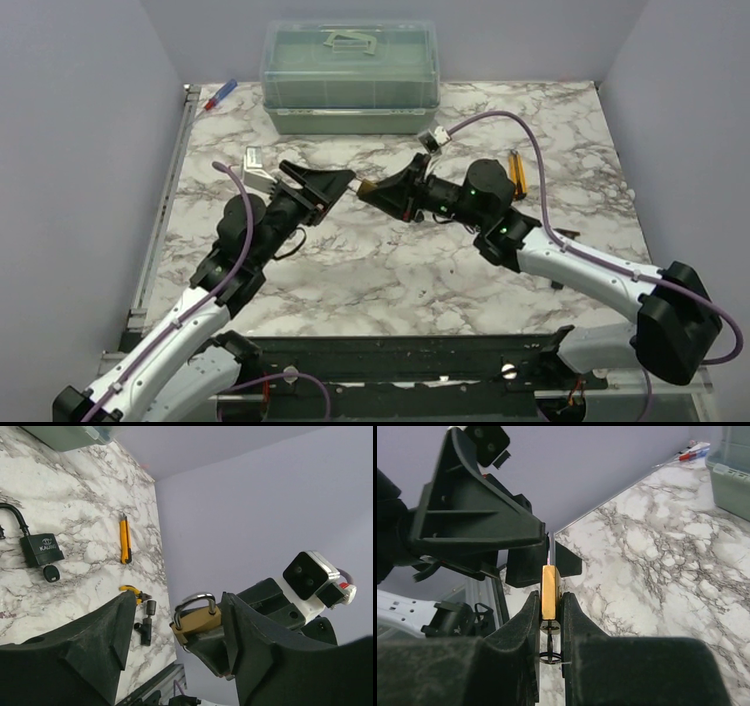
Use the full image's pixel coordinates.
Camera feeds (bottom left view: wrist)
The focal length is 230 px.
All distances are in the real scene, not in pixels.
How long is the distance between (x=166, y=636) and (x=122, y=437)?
2.156 ft

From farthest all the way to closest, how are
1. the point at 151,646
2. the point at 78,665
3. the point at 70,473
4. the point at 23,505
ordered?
1. the point at 151,646
2. the point at 70,473
3. the point at 23,505
4. the point at 78,665

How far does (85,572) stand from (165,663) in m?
0.430

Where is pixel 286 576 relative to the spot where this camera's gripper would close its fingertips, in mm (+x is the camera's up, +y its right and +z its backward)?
(10, 117, -108)

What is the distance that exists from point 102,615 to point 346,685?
8.9 cm

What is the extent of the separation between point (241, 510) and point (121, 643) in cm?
80.5

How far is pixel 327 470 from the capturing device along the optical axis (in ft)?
2.519

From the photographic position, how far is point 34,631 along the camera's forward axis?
34.3 centimetres

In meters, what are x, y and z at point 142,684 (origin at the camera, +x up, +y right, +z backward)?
(-0.302, -0.122, -0.592)

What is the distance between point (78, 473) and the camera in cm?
50.1

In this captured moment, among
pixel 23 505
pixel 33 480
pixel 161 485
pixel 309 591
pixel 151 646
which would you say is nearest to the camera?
pixel 309 591

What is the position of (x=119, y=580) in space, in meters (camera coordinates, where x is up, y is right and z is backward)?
(-0.029, -0.175, -0.581)

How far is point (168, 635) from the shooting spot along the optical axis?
31.57 inches

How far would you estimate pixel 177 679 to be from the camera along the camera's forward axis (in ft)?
2.565

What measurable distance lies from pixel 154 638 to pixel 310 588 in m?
0.553

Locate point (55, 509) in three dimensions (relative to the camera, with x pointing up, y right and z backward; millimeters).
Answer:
(112, -250, -424)

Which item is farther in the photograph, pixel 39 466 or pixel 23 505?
pixel 39 466

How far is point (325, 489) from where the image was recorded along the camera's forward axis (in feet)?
2.504

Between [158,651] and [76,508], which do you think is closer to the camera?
[76,508]

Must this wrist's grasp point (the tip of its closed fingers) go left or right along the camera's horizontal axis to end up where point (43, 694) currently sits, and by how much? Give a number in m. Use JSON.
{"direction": "left", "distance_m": 0.031}

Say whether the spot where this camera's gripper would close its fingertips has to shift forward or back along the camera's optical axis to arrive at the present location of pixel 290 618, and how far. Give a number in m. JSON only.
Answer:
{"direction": "forward", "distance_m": 0.064}

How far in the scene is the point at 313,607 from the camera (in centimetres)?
24.0

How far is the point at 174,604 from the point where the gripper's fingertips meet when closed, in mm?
743

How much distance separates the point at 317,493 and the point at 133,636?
0.747 m

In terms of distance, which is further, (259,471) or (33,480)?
(259,471)

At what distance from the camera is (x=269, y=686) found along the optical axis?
6.6 centimetres

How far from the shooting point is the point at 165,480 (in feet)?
3.120
